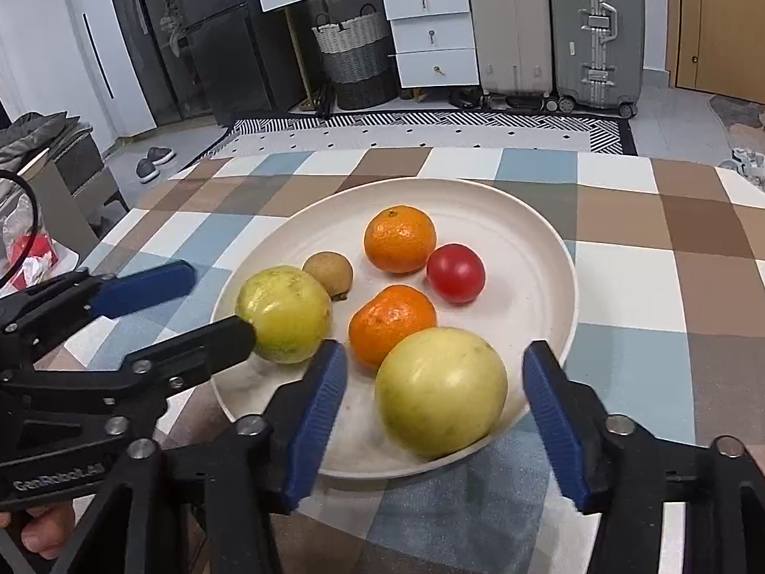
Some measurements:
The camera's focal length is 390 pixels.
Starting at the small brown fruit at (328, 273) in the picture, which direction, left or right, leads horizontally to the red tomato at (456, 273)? Right.
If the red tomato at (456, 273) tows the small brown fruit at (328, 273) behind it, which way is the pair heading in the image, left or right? Right.
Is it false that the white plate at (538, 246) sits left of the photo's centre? Yes.
